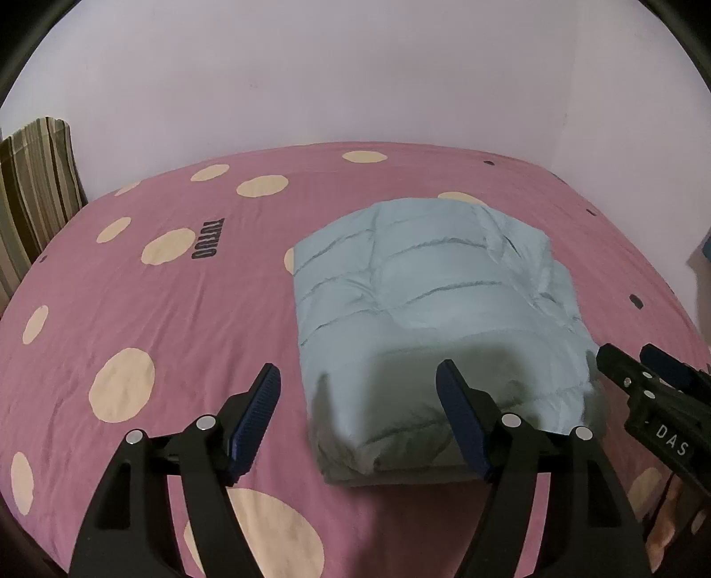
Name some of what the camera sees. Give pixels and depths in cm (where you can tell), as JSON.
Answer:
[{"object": "striped cushion", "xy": [36, 187]}, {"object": "pink sheet", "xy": [178, 285], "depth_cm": 30.1}]

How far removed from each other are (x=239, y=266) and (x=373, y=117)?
621 mm

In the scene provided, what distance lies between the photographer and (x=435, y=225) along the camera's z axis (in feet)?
0.793

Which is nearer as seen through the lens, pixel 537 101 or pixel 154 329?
pixel 154 329

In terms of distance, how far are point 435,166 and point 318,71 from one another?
0.421 m

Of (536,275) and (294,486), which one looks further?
(536,275)

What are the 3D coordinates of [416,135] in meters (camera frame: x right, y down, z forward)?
(0.177, -0.498, 0.715)

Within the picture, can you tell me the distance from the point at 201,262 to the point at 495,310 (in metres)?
0.360

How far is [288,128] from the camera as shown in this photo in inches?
25.73

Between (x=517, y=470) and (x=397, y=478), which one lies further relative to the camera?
(x=397, y=478)

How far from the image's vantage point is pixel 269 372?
101 millimetres

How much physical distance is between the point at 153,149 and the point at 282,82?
459mm

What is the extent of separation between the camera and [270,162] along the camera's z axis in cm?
58.5

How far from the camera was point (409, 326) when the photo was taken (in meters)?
0.187

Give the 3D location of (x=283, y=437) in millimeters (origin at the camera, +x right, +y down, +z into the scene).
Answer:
(-58, 107, 184)

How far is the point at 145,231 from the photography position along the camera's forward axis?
1.295ft

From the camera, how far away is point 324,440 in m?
0.148

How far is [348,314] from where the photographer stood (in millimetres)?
206
